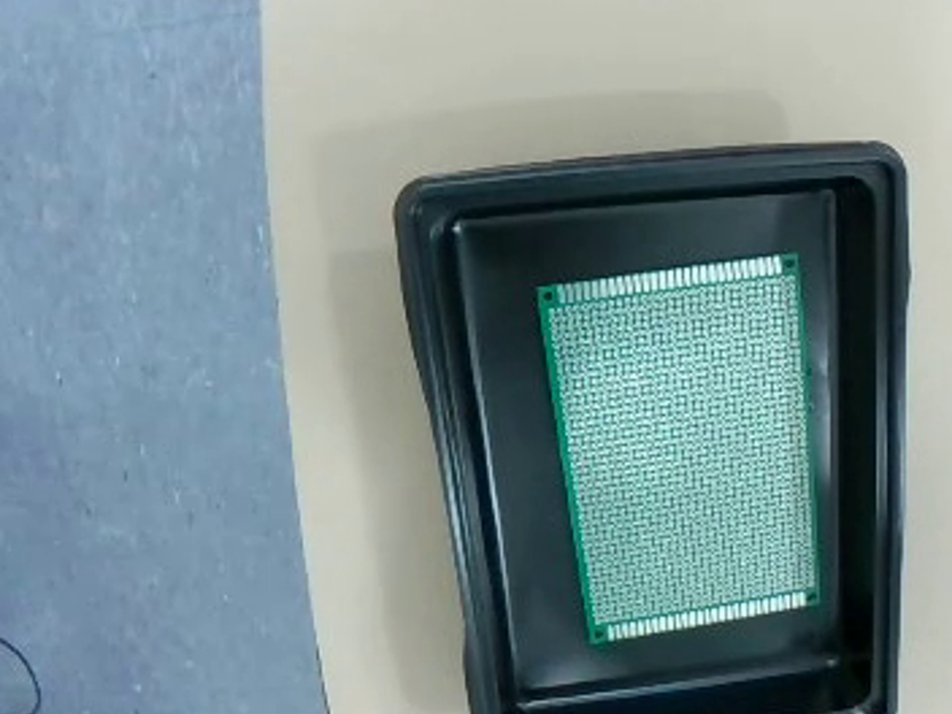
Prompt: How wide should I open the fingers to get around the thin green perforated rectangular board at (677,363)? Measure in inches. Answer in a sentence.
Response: The real-world width of the thin green perforated rectangular board at (677,363) is close to 3.1in.

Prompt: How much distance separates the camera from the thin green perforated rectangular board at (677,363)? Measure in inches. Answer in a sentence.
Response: The thin green perforated rectangular board at (677,363) has a depth from the camera of 11.5in.

